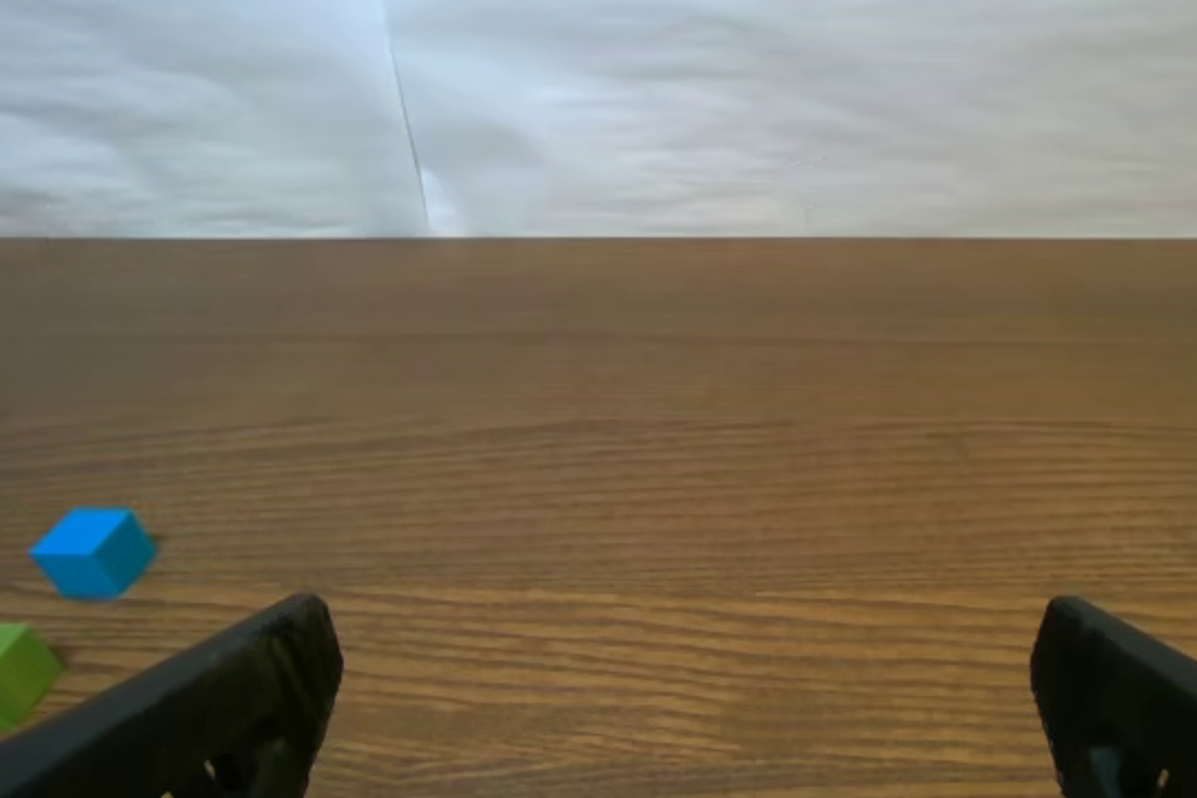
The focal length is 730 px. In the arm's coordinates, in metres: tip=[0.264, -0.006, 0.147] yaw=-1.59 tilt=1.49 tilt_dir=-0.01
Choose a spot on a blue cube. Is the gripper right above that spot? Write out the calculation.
Blue cube: at (91, 553)
Spot straight below the gripper: below the image
Offset right in the image ≈ -0.246 m
Offset up in the image ≈ 0.141 m
Image right, in the arm's axes = (cos(yaw), sin(yaw)) = (cos(-1.59), sin(-1.59)) = (-0.019, -1.000)
Image up, in the arm's axes = (-sin(yaw), cos(yaw)) = (1.000, -0.019)
Move = offset right × image right + offset up × image up = -0.246 × (-0.019, -1.000) + 0.141 × (1.000, -0.019) = (0.146, 0.243) m
New position = tip + move = (0.264, -0.006) + (0.146, 0.243) = (0.410, 0.237) m
Distance to move = √(0.146² + 0.243²) = 0.283 m
Lined up (within 0.02 m)? 0.283 ≥ 0.02, so no
